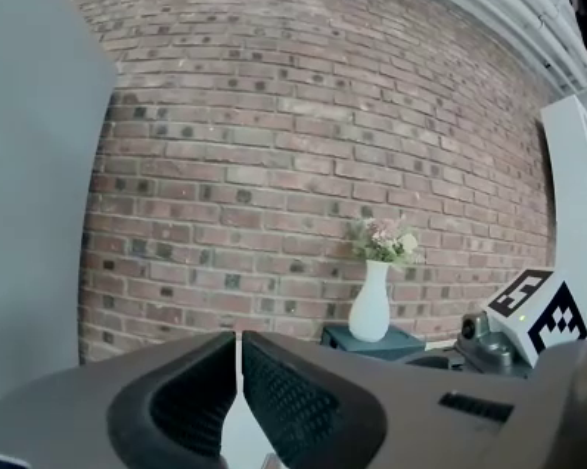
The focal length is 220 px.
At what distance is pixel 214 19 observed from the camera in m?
0.570

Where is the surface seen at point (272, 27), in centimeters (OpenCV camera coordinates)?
(-3.5, -74.3, 62.2)

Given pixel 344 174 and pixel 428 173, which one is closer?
pixel 344 174

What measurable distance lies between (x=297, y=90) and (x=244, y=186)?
36.2 cm

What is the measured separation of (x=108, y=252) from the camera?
0.500 metres

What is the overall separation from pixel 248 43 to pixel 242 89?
0.660 feet

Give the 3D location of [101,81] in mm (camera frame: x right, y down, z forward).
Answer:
(-485, -413, 369)

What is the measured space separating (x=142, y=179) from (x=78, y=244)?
0.844ft

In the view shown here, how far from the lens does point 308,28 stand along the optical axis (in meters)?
0.656

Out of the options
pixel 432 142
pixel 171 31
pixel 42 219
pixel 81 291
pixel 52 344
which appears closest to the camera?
pixel 42 219

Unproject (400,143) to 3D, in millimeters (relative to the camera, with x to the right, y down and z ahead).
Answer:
(376, -302, 727)

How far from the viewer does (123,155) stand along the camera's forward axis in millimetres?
508

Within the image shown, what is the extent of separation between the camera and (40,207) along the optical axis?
0.268m

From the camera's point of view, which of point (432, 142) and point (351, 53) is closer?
point (351, 53)

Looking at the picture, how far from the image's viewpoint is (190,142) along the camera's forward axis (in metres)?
0.560

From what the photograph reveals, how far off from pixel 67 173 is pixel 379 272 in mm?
815

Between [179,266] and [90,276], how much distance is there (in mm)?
294

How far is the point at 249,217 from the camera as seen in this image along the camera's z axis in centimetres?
60.3

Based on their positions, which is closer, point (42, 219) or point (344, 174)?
point (42, 219)

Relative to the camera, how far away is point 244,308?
602mm

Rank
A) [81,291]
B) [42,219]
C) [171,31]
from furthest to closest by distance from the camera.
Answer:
[171,31] > [81,291] > [42,219]

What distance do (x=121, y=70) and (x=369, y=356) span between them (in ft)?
3.756

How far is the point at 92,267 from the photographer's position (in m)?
0.486
